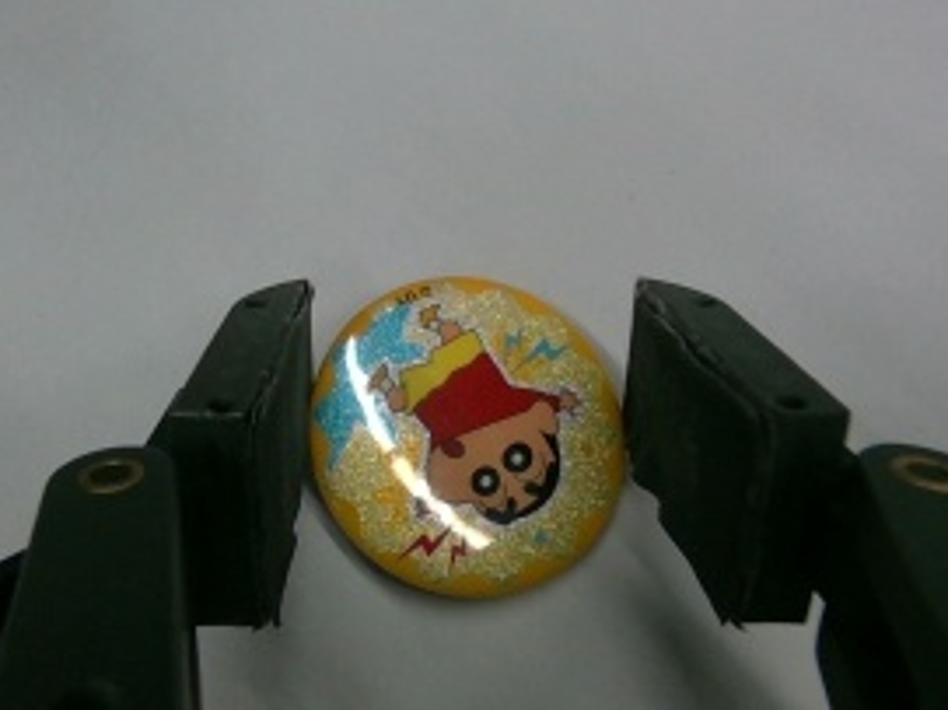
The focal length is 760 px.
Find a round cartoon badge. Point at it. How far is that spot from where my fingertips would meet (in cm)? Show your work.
Where the fingertips would meet: at (468, 334), depth ≈ 11.2 cm
Round cartoon badge: at (467, 442), depth ≈ 8.7 cm
Ahead = object depth − fingertip depth = 8.7 − 11.2 = -2.5 cm
Right of the fingertips ≈ -0.2 cm
Down from the fingertips ≈ 1.1 cm
Total distance = √(ahead² + right² + down²) = √((-2.5)² + (-0.2)² + 1.1²) = 2.7 cm
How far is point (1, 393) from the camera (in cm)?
11.4
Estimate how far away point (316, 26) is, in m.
0.153
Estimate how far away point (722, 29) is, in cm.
15.2
